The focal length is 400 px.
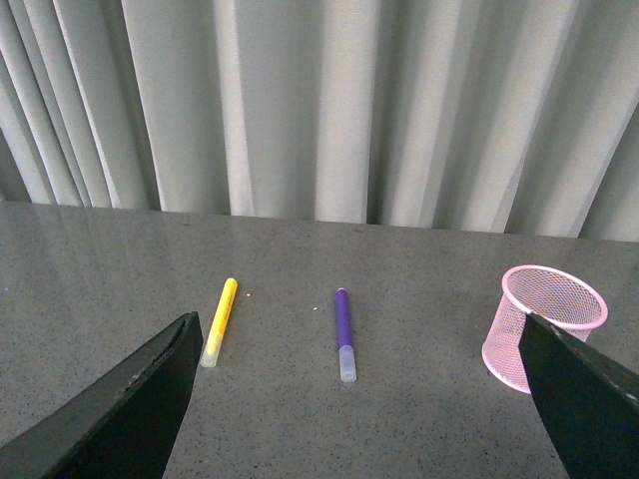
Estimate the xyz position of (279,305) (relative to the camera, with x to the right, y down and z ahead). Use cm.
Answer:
(-4.8, 7.3, 48.2)

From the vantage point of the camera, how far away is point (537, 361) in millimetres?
93

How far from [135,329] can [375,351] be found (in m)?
0.266

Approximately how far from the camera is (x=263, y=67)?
543mm

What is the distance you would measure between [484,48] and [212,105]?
16.11 inches

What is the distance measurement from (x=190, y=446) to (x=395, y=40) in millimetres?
549

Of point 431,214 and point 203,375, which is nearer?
point 203,375

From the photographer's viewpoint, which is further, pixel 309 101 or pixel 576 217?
pixel 576 217

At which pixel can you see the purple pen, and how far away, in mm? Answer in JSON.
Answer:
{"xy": [343, 333], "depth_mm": 432}

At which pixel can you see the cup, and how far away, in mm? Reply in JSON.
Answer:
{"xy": [506, 337], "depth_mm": 384}

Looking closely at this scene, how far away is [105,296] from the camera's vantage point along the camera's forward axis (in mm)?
487

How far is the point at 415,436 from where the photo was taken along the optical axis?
345mm

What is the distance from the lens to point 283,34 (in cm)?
53.2

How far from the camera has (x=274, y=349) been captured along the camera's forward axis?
421mm

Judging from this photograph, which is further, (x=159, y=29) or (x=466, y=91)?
(x=466, y=91)

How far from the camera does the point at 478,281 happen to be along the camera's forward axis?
54.8 centimetres

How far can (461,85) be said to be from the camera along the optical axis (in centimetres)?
56.6

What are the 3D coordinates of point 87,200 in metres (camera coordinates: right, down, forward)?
(-0.397, -0.078, 0.677)

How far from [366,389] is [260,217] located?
0.379m
